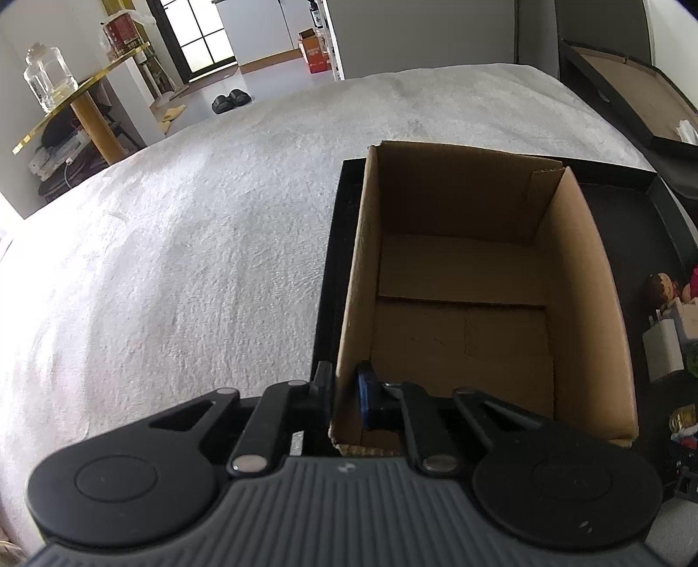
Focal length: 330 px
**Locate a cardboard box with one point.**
<480, 305>

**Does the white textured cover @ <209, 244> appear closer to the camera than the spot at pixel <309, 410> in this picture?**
no

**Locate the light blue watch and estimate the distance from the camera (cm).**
I don't see the light blue watch anywhere in the frame.

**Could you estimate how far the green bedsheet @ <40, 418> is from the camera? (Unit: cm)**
The camera can't see the green bedsheet from here.

